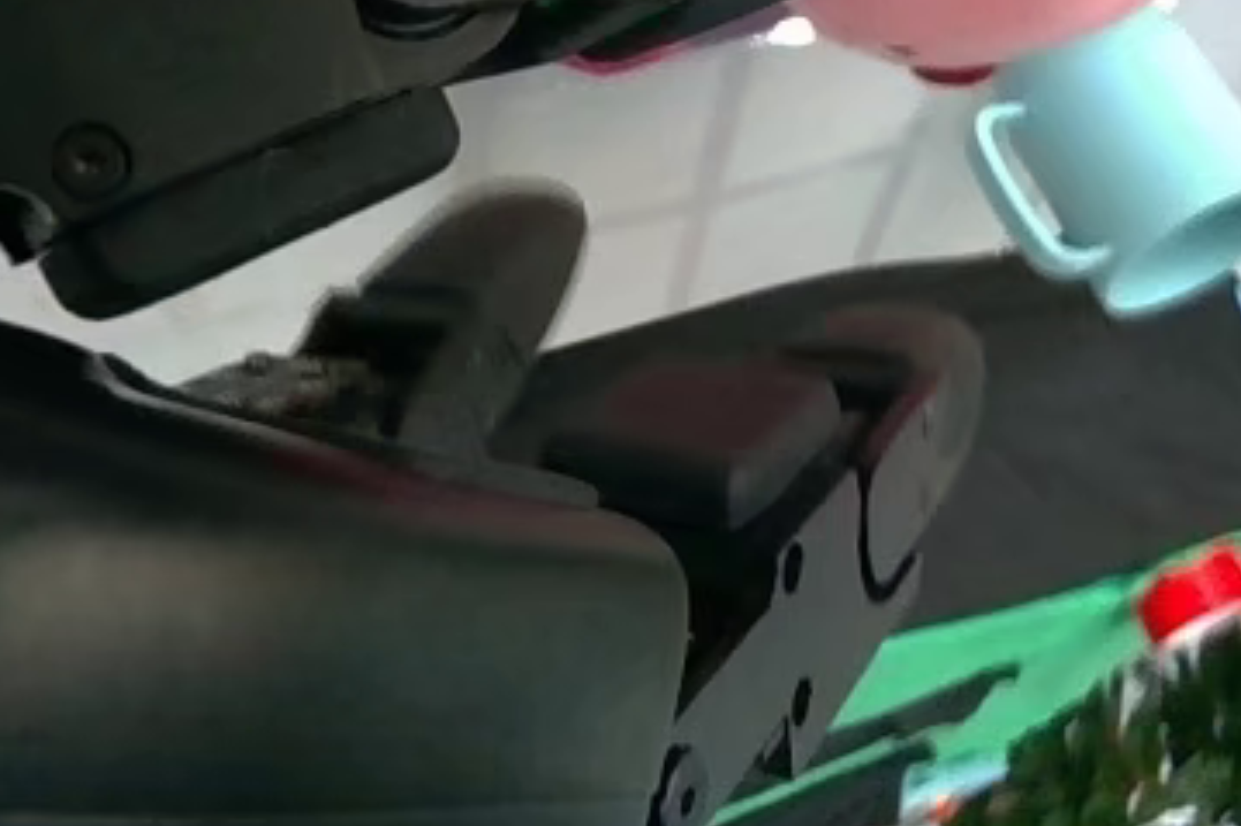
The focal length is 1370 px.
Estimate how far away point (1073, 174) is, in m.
0.45
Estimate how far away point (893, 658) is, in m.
0.92
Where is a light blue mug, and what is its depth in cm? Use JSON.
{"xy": [1135, 177], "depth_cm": 43.7}
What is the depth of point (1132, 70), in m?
0.45
